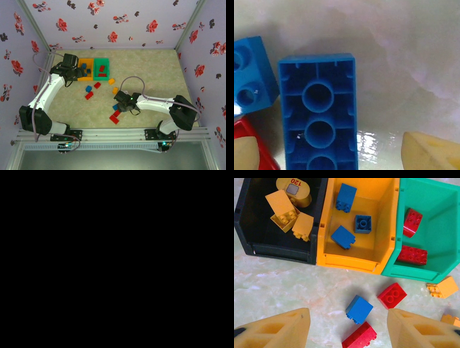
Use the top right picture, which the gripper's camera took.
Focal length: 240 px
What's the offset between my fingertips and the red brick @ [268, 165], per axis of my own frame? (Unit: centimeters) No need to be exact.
left 3cm, down 2cm and forward 1cm
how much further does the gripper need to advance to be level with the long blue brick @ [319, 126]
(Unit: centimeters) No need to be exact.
approximately 1cm
